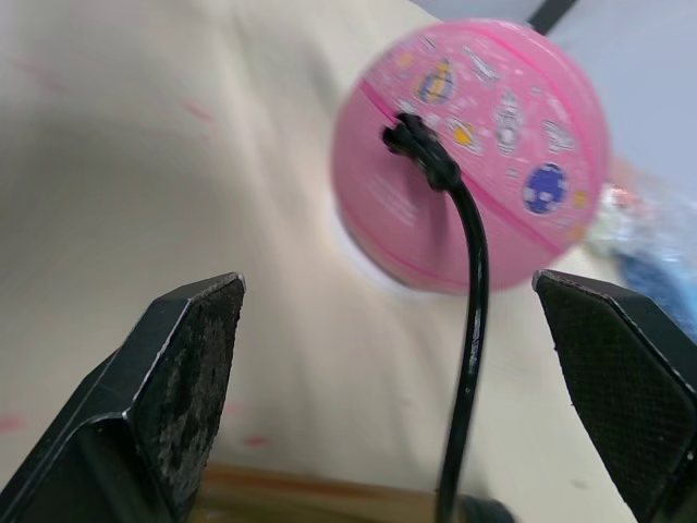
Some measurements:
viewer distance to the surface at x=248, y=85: 37 centimeters
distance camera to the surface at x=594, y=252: 52 centimeters
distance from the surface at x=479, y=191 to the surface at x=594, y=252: 39 centimeters
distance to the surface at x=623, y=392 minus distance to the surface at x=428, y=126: -14 centimeters
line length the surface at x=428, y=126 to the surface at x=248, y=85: 22 centimeters
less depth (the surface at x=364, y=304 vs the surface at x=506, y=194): The surface at x=506, y=194
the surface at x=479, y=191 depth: 21 centimeters
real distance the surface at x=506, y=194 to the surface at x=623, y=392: 16 centimeters
